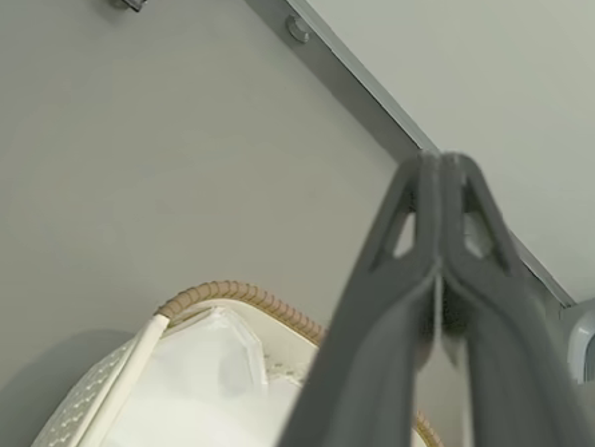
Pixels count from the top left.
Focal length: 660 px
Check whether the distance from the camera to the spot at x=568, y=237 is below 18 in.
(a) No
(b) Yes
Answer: (a) No
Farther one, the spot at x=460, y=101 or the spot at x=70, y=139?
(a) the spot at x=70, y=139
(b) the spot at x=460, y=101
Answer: (b) the spot at x=460, y=101
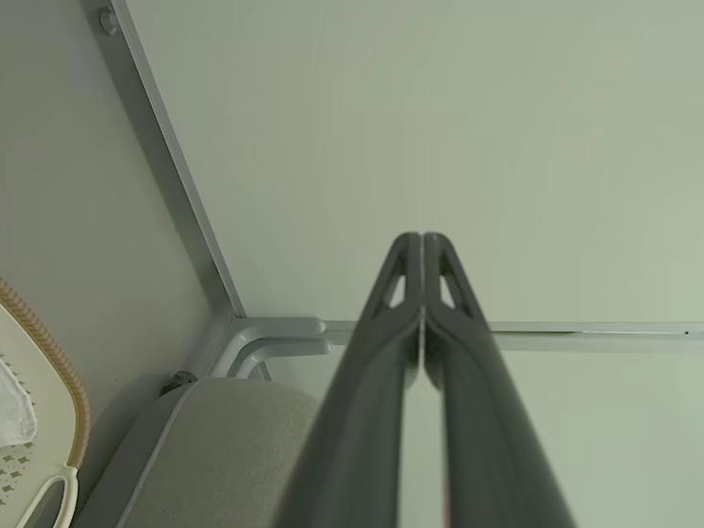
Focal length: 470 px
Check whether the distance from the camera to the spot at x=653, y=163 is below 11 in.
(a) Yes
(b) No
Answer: (b) No
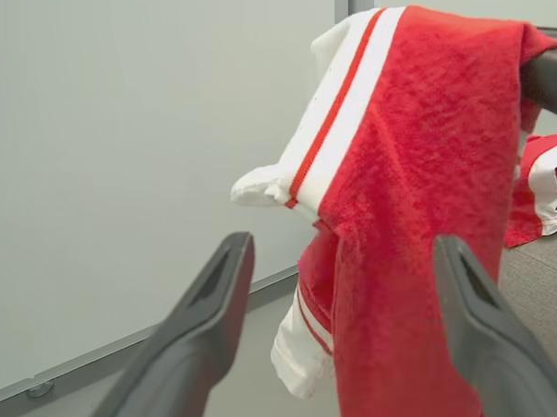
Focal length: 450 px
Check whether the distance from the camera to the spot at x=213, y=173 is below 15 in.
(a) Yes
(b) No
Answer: (b) No
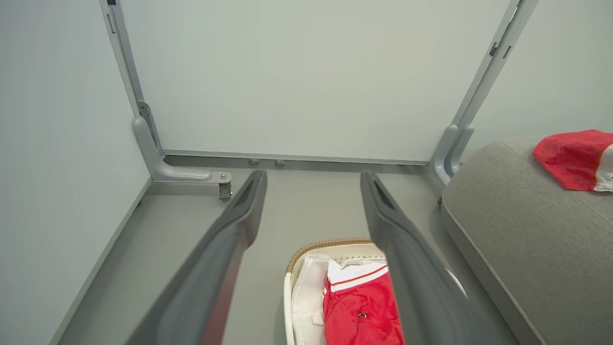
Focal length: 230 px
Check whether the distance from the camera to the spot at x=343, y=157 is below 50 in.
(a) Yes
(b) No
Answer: (a) Yes
